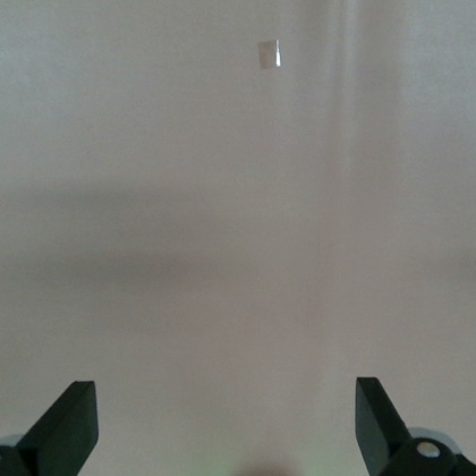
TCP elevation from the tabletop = 39.5 centimeters
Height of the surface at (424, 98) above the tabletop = 0.0 centimeters
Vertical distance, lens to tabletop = 53.9 centimeters
